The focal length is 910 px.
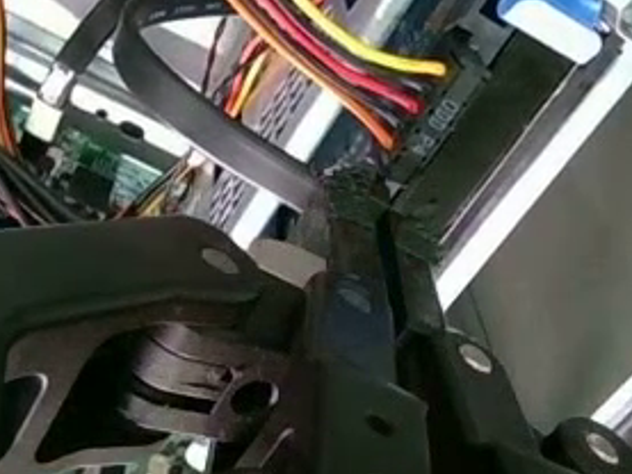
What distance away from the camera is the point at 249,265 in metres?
0.116

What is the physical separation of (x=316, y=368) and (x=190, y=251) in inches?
0.97

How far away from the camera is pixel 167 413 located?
109mm

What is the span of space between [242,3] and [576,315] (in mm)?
132

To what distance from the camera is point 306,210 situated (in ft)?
0.507

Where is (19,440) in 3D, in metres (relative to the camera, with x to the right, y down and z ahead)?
(-0.031, 0.021, 0.093)

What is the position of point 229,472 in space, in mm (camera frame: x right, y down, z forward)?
(-8, 23, 87)

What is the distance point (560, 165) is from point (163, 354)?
3.50 inches

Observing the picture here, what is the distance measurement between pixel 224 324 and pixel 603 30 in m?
0.086

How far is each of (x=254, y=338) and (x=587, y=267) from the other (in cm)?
15.4

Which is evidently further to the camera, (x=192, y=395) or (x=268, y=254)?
(x=268, y=254)

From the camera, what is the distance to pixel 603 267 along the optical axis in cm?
23.6

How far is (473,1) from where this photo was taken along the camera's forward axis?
0.152m

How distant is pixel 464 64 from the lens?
148 mm

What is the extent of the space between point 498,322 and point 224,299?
0.182 meters

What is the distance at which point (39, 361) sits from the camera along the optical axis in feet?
0.295

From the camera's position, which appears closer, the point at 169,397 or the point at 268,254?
the point at 169,397

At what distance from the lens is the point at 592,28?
147mm

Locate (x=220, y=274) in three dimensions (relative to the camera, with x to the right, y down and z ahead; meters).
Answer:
(-0.012, 0.005, 0.110)

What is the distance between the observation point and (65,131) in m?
0.310
